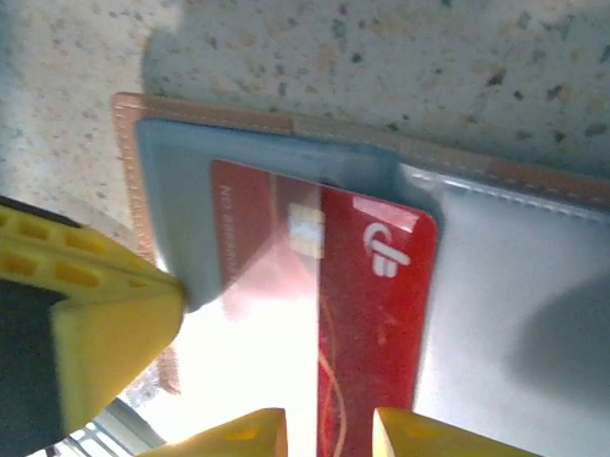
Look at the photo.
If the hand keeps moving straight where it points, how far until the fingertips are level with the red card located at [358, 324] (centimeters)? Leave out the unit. 1.5
